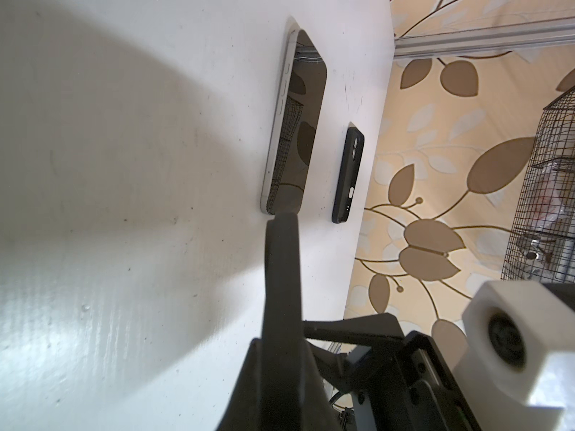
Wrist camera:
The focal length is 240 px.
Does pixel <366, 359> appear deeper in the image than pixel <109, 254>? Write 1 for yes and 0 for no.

1

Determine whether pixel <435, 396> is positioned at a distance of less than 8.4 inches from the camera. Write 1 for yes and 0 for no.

1

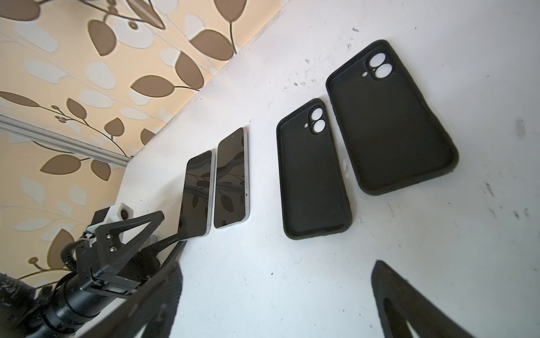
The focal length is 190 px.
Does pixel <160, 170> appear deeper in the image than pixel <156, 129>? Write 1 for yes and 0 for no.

0

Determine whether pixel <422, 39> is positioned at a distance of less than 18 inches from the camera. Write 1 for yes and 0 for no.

1

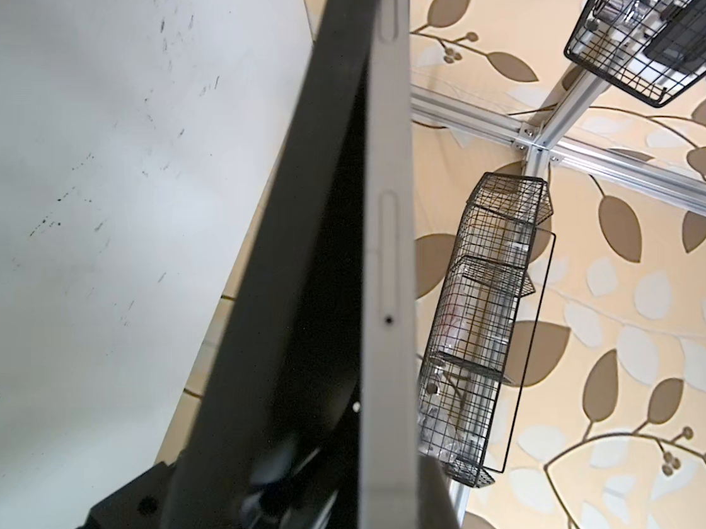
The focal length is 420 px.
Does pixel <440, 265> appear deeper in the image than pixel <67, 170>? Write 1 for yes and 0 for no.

1

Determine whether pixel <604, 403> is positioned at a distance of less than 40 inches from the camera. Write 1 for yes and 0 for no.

1

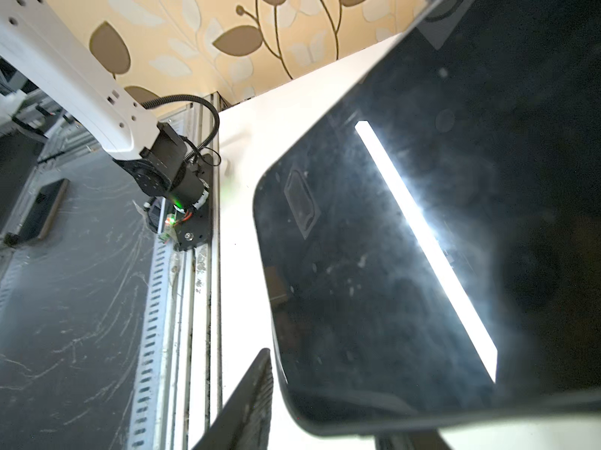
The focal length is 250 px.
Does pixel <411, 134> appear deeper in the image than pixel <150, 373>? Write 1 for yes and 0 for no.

0

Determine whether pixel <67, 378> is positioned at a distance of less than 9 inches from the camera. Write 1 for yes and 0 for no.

0

